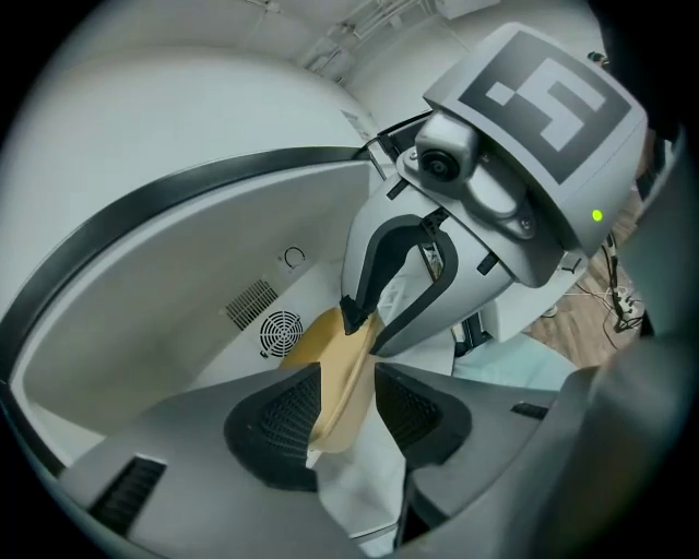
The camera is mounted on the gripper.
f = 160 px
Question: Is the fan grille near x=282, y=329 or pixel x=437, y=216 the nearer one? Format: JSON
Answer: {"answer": "pixel x=437, y=216"}

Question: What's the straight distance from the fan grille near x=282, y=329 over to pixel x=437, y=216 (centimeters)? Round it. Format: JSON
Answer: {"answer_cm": 28}

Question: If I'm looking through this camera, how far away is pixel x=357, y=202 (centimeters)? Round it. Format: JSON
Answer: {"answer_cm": 24}

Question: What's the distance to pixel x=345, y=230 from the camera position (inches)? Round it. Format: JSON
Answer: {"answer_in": 11}

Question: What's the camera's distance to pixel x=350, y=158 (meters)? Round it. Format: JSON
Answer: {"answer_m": 0.17}

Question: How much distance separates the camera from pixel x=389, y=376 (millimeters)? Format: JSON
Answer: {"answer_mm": 62}

